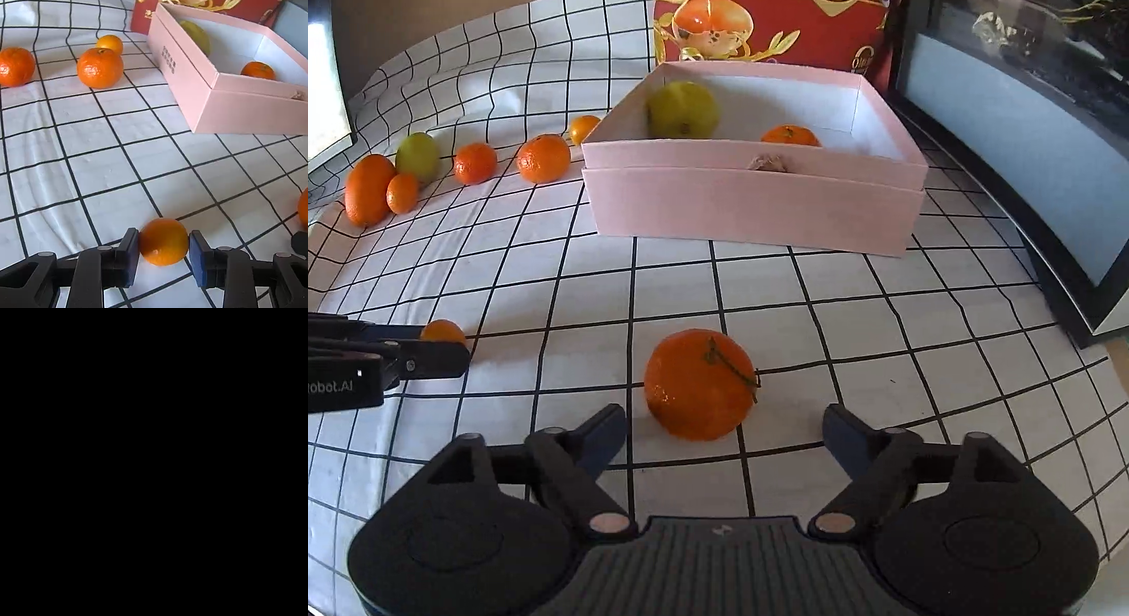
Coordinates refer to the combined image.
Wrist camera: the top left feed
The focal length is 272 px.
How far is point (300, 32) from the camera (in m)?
0.40
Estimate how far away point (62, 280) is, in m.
0.09
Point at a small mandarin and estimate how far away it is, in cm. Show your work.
Position in the image: (162, 236)
Endpoints: (164, 218), (164, 266)
Size in pixels = 266 - 218 = 48 px
True size: about 2.5 cm
Depth = focal length * true size / size in pixels = 272 * 2.5 / 48 = 14.2 cm
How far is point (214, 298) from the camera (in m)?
0.16
